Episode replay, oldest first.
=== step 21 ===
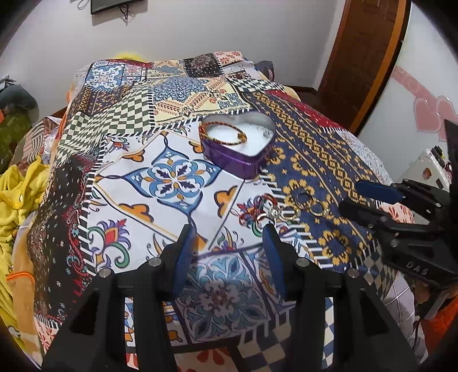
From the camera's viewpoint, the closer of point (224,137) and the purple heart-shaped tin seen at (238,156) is the purple heart-shaped tin seen at (238,156).
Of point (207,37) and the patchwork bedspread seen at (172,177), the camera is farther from point (207,37).
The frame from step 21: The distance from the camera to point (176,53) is one thousand forty-eight millimetres.
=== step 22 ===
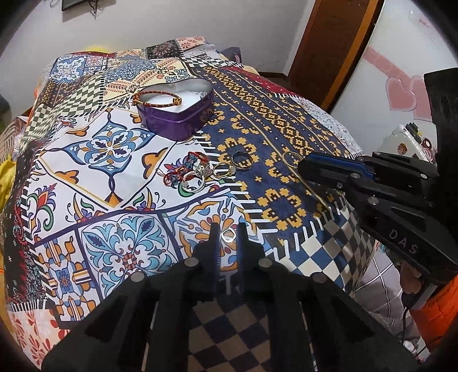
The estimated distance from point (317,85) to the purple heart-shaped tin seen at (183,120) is one thousand nine hundred fifty-five millimetres.
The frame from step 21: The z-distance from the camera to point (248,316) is one hundred one millimetres.
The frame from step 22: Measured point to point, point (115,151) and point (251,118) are one hundred sixty-nine millimetres apart.
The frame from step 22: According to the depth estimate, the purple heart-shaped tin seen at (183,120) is one hundred sixty-four millimetres from the camera.
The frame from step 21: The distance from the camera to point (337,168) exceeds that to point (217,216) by forty-three millimetres.
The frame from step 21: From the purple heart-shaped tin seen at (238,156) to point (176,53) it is one thousand three hundred eighty-six millimetres.
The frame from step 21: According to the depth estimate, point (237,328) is ninety-four millimetres from the camera.
